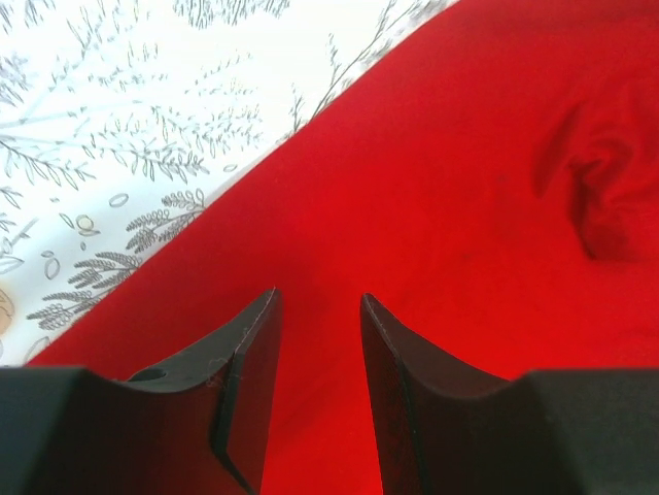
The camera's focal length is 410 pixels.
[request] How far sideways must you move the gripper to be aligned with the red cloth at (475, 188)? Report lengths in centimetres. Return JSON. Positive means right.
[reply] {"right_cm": 7.4}
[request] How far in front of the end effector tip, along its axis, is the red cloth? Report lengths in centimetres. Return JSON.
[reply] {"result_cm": 6.4}
